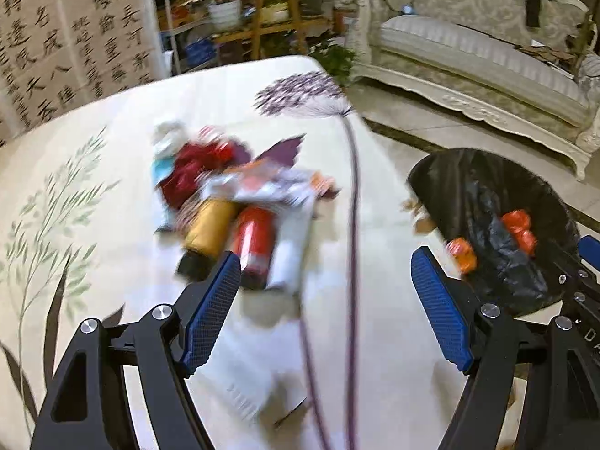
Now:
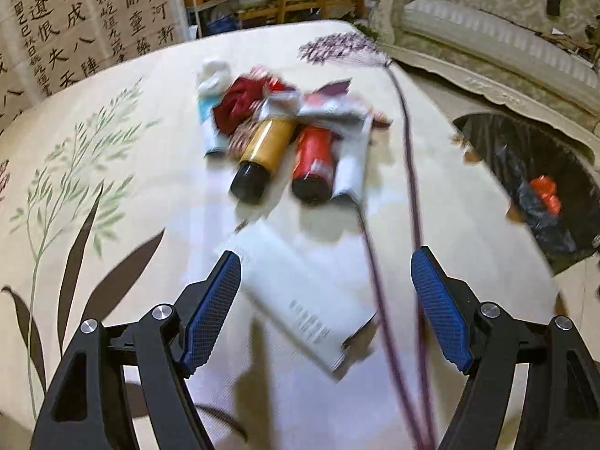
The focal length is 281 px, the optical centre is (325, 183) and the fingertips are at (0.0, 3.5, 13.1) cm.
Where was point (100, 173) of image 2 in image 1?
[68, 238]
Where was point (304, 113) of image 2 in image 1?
[240, 198]
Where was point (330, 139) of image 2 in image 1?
[270, 219]
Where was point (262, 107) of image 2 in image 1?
[204, 185]
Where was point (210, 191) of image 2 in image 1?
[161, 269]
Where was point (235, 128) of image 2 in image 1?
[181, 203]
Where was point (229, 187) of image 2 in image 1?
[176, 269]
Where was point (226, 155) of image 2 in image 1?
[174, 231]
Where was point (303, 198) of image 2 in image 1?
[242, 284]
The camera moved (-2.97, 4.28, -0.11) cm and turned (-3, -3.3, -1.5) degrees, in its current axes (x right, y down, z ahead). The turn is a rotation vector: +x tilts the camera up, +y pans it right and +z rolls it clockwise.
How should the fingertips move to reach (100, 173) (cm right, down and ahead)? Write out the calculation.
Same point in image 1: (68, 238)
Lens distortion: too large to triangulate
Depth ≈ 18.7 cm
Right of the camera ≈ -19.6 cm
Down from the camera ≈ -0.8 cm
Offset = (right, down, depth) - fingertips = (-19.6, -0.8, 18.7) - (0.0, 3.5, 13.1) = (-19.6, -4.3, 5.6) cm
Is that point where the fingertips would close? no
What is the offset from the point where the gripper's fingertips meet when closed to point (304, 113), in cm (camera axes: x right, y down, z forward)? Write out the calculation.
Same point in image 1: (240, 198)
Lens distortion: small
Corrected for the turn = (240, 198) rotated by (3, 3.3, 1.5) degrees = (257, 181)
Parallax in y = 181 - 113 = 68 px
Pixels from centre = 181 - 183 = -2 px
Depth = (focal length · move down - pixels from centre · move ahead) / parallax = (281 · 4.28 - (-2) · (-0.11)) / 68 = (1202.68 - 0.22) / 68 = 1202.46 / 68 = 17.7 cm
Right of the camera = (x - centre x) · depth / focal length = (304 - 325) · 17.7 / 281 = -1.3 cm
Down from the camera = (y - centre y) · depth / focal length = (113 - 183) · 17.7 / 281 = -4.4 cm
Offset = (right, down, depth) - fingertips = (-1.3, -4.4, 17.7) - (0.0, 3.5, 13.1) = (-1.3, -7.9, 4.6) cm
Is that point where the fingertips would close? no
